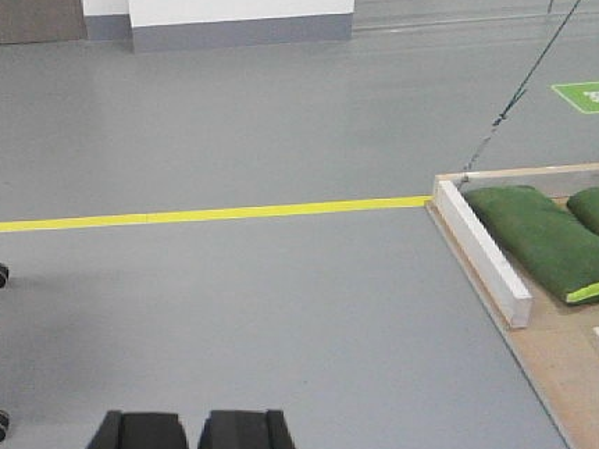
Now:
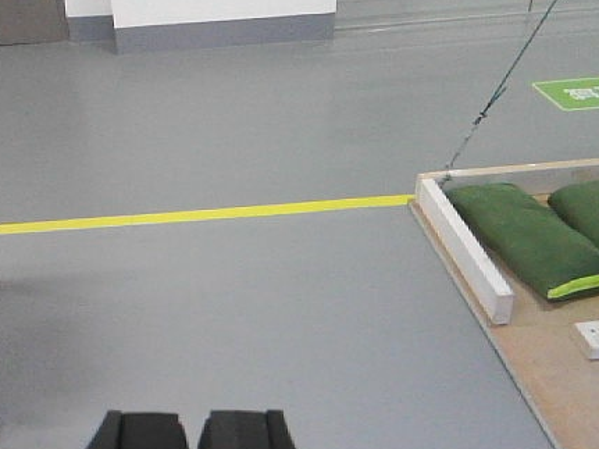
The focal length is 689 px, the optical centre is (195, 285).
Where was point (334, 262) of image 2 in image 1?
[349, 262]
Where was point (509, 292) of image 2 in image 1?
[527, 295]
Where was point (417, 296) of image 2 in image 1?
[434, 298]
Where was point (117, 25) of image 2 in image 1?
[134, 24]
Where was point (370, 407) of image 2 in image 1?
[385, 409]
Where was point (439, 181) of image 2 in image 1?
[457, 183]
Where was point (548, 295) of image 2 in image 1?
[566, 299]
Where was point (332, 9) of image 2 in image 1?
[350, 9]
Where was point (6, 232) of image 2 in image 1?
[22, 229]
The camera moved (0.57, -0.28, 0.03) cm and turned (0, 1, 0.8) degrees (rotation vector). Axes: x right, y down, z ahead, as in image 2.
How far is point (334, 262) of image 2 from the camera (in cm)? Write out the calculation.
In image 1: (349, 262)
Lens distortion: small
With the camera's turn undone = (349, 262) rotated by (0, -1, -0.8) degrees = (336, 260)
Shift in x = 336 - 334 = 2 px, too small to triangulate
Depth by eye ~ 171.3 cm
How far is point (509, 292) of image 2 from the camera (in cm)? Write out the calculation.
In image 1: (527, 295)
Lens distortion: small
With the camera's turn undone = (527, 295) rotated by (0, -1, -0.8) degrees = (512, 290)
Shift in x = 512 - 509 = 3 px, too small to triangulate
Depth by eye ~ 141.3 cm
